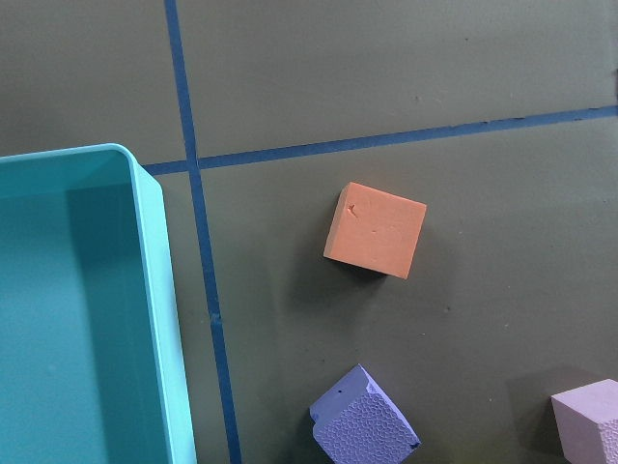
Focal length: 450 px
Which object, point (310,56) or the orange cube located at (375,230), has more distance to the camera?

point (310,56)

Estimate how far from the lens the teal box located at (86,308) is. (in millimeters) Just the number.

381

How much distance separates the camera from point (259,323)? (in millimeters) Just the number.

394

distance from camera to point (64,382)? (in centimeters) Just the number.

38.0

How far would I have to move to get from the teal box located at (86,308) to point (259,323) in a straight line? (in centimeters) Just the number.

14.7

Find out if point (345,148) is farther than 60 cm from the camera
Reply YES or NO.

NO

